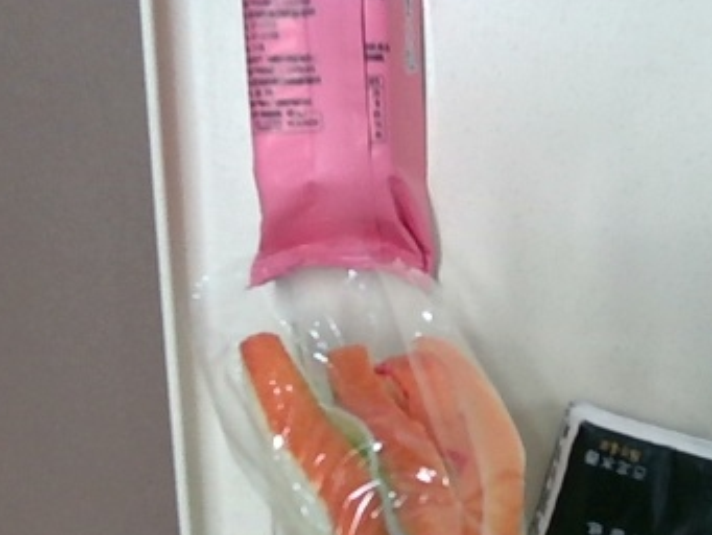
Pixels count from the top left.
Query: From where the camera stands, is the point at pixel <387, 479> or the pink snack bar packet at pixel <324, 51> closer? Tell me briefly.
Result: The point at pixel <387, 479> is nearer.
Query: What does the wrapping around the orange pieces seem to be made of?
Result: It seems to be made of clear plastic.
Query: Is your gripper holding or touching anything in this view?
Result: No gripper is visible in this view, so I can't see it holding or touching anything.
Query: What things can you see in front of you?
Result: Pink packet, clear-wrapped orange food-like item, black packet
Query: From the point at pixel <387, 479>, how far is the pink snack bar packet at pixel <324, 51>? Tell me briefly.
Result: Roughly 4.7 in.
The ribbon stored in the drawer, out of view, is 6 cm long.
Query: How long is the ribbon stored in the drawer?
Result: The ribbon in the drawer is 6 cm long.
